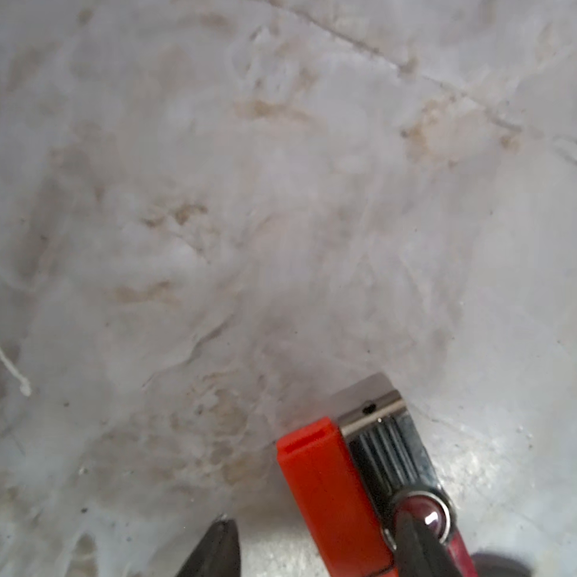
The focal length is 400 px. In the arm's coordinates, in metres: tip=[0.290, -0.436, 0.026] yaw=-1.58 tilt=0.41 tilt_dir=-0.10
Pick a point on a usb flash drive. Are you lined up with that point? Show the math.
Usb flash drive: at (327, 510)
Spot straight below the gripper: (322, 530)
Offset right in the image ≈ 0.002 m
Offset up in the image ≈ 0.005 m
Image right, in the arm's axes = (cos(yaw), sin(yaw)) = (cos(-1.58), sin(-1.58)) = (-0.009, -1.000)
Image up, in the arm's axes = (-sin(yaw), cos(yaw)) = (1.000, -0.009)
Move = offset right × image right + offset up × image up = 0.002 × (-0.009, -1.000) + 0.005 × (1.000, -0.009) = (0.005, -0.002) m
Target = tip + move = (0.290, -0.436) + (0.005, -0.002) = (0.295, -0.438) m
Distance to move = √(0.005² + (-0.002)²) = 0.005 m
Lined up (within 0.02 m)? 0.005 < 0.02, so yes
